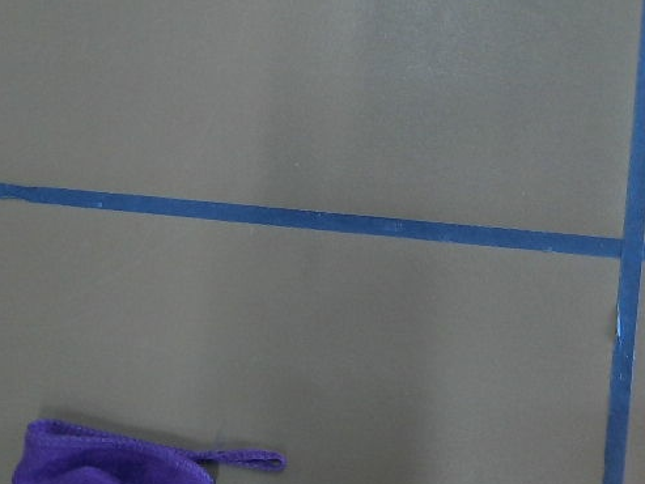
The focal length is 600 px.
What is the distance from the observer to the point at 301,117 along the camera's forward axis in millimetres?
334

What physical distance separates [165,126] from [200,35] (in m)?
0.06

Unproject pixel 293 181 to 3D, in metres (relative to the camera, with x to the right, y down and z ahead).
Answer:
(-0.016, -0.033, 0.333)

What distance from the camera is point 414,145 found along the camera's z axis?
0.32 m

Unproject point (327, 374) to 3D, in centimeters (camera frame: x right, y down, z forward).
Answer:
(0.3, 7.1, 32.4)

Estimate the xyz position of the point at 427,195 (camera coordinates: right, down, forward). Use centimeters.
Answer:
(5.6, -2.5, 32.1)

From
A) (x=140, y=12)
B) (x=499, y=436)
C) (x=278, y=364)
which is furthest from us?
(x=140, y=12)

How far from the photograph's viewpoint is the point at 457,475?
1.019 ft

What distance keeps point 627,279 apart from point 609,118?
83 mm

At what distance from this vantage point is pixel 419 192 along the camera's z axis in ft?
1.05

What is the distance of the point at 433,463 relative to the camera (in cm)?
31.3

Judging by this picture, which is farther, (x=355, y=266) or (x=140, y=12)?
(x=140, y=12)

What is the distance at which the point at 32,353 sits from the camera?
35.2 cm

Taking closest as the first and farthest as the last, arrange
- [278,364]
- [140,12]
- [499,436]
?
[499,436], [278,364], [140,12]

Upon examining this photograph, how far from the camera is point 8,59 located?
365 millimetres

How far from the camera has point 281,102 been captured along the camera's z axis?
1.103 feet

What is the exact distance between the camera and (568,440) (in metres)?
0.30

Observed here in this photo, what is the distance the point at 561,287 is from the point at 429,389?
0.281 feet

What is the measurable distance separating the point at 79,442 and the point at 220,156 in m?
0.17

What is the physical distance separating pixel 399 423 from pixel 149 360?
142mm

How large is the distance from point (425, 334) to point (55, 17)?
0.930ft

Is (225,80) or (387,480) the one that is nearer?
(387,480)

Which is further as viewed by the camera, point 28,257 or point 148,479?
point 28,257
